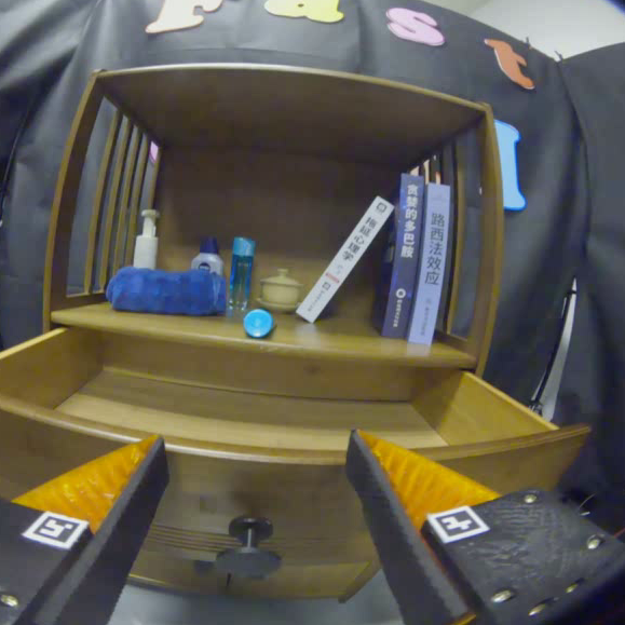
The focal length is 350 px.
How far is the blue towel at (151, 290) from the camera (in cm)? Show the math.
Actual size ≈ 16.8 cm
Edge pixels: (106, 289), (226, 292)
Size in the image = sqrt((226 - 106)^2 + (292 - 289)^2) = 120 px
Depth = focal length * actual size / size in the image = 350 * 16.8 / 120 = 49.0 cm
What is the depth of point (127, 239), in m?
0.606
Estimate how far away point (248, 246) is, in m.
0.623
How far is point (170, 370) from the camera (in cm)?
49.5
